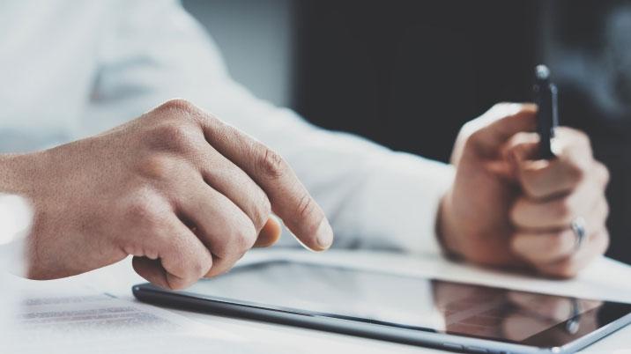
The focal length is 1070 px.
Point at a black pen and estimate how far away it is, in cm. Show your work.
Pixel: (545, 110)
Endpoints: (544, 65), (547, 158)
Apparent span = sqrt((547 - 544)^2 + (158 - 65)^2) = 93 px
Physical span ≈ 5.9 cm
Depth = focal length * physical span / apparent span = 1070 * 5.9 / 93 = 67.9 cm
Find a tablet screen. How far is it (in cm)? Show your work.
Pixel: (404, 300)
Endpoints: (193, 286), (595, 321)
Apparent span = sqrt((595 - 193)^2 + (321 - 286)^2) = 404 px
Physical span ≈ 21.2 cm
Depth = focal length * physical span / apparent span = 1070 * 21.2 / 404 = 56.1 cm
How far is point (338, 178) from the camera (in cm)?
84.6
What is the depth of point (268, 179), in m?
0.542
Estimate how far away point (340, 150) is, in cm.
86.0
